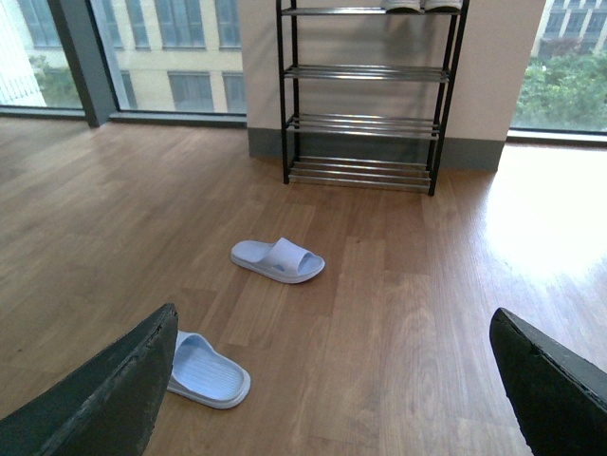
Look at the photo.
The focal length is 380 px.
How many cm is the white slipper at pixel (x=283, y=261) from the camera along each axis? The axes are x right, y down, z forward; give signed x, y, z.
=> -4.9, 6.9, 89.2
